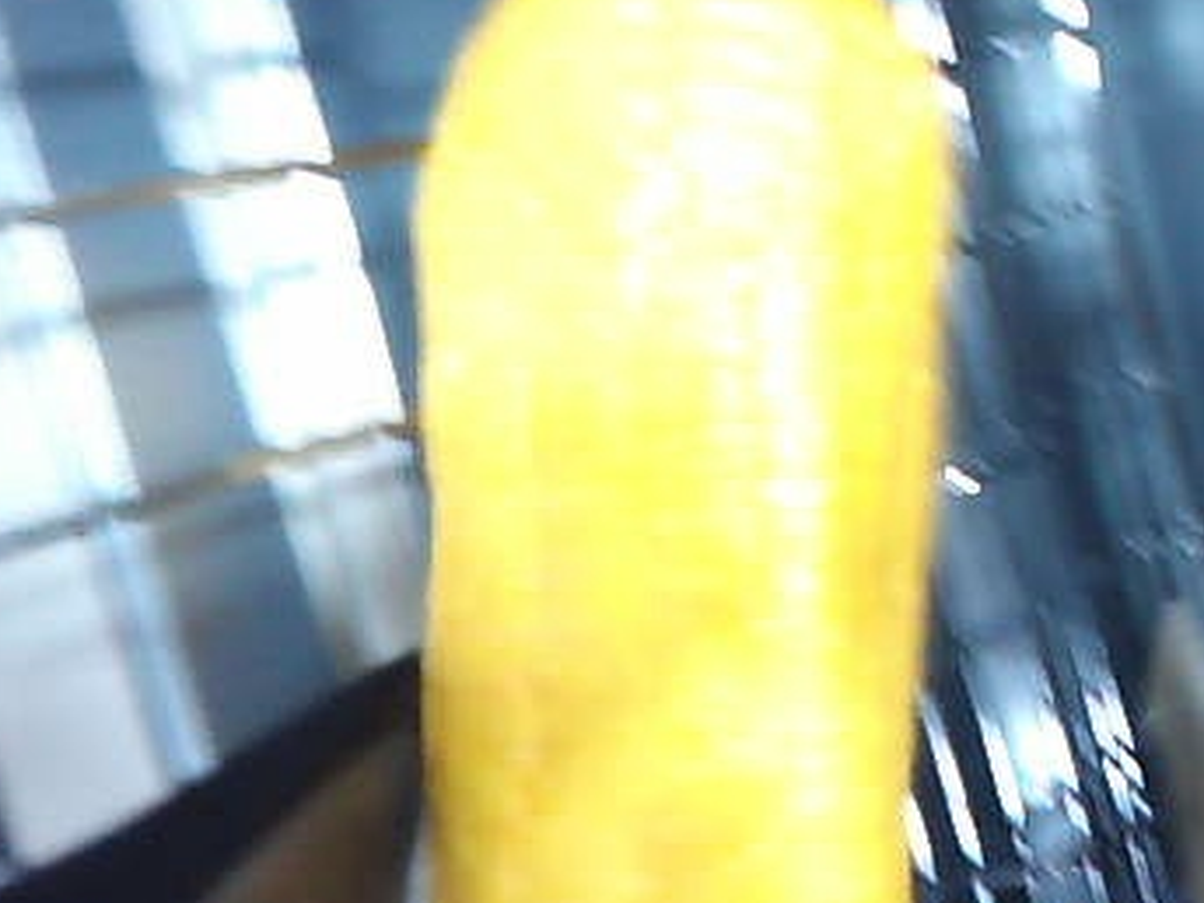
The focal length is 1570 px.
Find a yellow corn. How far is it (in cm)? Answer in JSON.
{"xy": [684, 540], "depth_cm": 10.9}
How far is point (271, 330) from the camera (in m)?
0.196
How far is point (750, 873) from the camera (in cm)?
10.9
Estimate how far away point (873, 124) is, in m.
0.113
